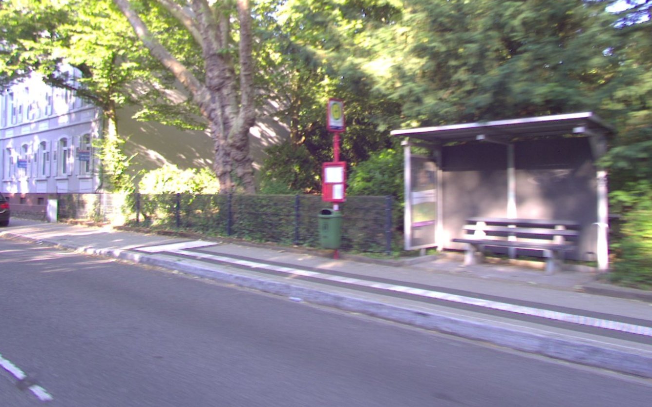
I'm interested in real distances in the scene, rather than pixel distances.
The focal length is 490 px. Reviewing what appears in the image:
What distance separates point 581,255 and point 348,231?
4214 millimetres

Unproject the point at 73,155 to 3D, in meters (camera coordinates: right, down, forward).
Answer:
(-12.47, -2.31, 24.21)

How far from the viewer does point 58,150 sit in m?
25.4

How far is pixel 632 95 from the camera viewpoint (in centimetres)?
739

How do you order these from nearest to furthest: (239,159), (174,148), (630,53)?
(630,53)
(239,159)
(174,148)

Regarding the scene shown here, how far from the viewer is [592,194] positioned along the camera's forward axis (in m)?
7.85

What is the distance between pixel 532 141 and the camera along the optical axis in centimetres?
849

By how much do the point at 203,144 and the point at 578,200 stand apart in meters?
21.4

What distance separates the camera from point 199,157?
26.1m

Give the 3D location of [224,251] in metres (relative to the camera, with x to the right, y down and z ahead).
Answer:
(-2.22, 1.02, 10.81)

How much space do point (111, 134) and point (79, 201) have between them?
289 centimetres

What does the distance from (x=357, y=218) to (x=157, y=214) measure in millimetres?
7873

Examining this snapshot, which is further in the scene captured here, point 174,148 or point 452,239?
point 174,148

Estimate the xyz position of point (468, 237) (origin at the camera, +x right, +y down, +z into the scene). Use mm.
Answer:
(2603, 605, 8902)

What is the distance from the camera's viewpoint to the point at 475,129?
28.1ft

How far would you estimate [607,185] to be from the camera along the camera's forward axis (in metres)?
7.67

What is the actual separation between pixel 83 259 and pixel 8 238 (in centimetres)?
626

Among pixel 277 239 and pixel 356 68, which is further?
pixel 277 239

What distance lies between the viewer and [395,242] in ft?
36.0

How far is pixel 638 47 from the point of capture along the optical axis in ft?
23.6

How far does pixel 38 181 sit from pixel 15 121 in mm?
5326

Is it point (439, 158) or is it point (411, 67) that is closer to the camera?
point (411, 67)

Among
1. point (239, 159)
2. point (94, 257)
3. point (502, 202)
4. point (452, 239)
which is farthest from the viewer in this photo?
point (239, 159)
